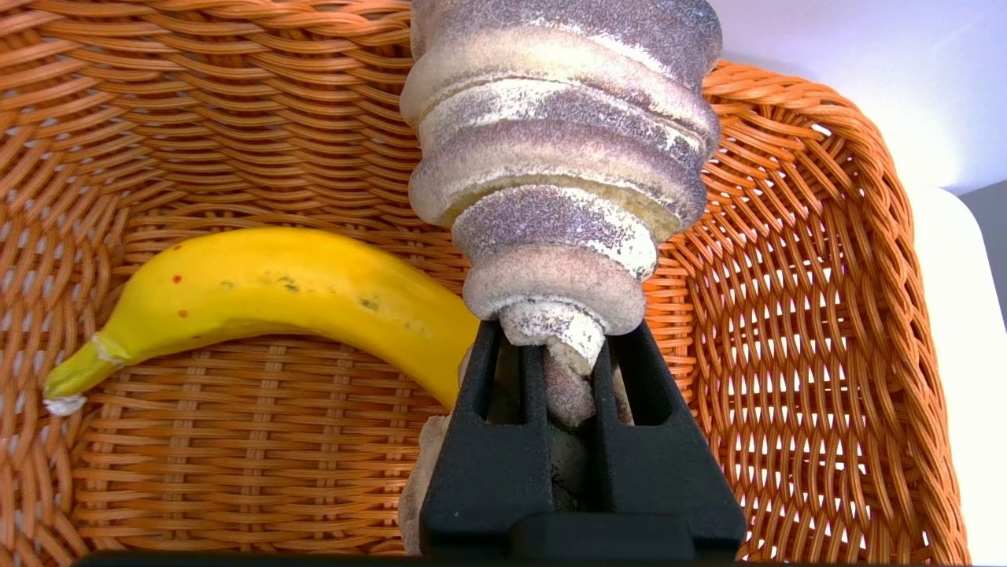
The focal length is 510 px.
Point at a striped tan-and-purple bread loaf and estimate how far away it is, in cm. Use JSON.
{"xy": [561, 116], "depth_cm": 8.5}
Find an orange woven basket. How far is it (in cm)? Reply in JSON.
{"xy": [201, 120], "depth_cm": 15.9}
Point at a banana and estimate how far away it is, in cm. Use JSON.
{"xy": [246, 282], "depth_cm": 14.9}
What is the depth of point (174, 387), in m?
0.172
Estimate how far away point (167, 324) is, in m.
0.148
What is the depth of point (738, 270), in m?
0.206
